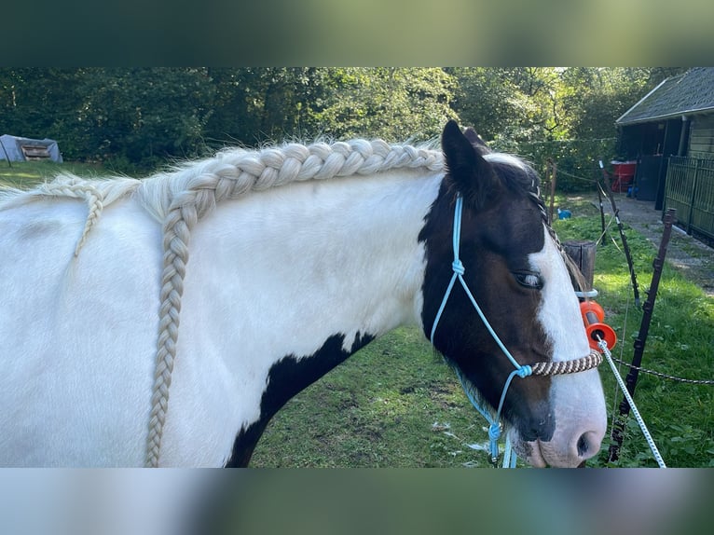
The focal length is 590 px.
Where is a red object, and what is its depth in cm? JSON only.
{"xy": [597, 325], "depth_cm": 124.7}
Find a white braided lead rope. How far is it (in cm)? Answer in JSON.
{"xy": [632, 405], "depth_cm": 120.7}
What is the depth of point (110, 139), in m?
1.640
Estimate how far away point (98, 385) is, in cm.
101.2
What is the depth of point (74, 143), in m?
1.531
